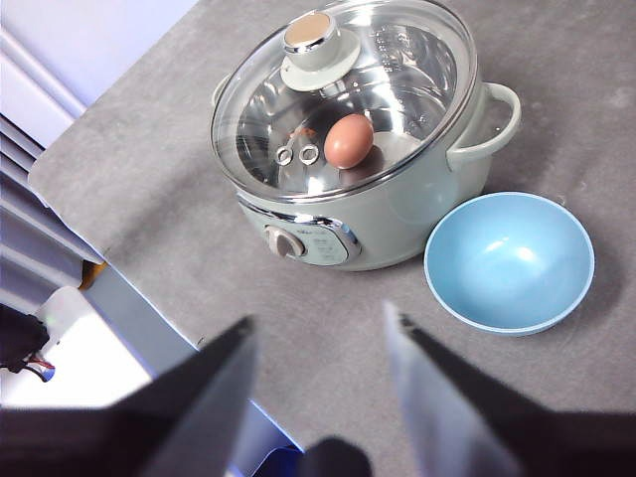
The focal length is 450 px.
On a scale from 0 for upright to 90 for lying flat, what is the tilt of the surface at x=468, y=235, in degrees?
29 degrees
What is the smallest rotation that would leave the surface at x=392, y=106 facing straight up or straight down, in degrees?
65 degrees
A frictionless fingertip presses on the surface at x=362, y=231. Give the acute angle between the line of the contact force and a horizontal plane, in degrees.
6 degrees
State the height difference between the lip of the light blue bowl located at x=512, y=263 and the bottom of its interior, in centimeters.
4.8 cm
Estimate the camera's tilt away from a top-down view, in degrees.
38 degrees
